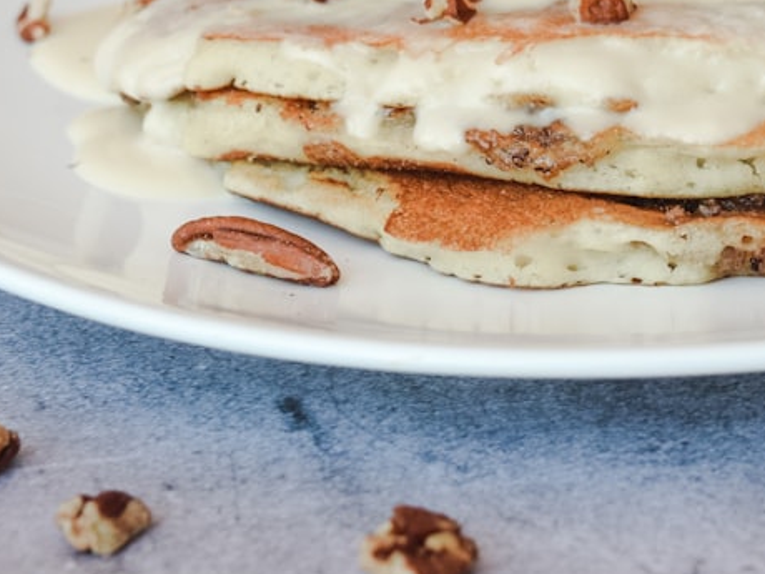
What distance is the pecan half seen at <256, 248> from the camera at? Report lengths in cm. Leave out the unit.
46.4
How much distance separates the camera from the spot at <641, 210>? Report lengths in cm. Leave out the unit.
46.5
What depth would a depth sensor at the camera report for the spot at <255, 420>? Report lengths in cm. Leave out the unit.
44.9
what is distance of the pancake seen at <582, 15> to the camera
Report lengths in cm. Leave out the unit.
47.4
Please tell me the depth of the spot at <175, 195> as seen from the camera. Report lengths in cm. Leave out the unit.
49.0
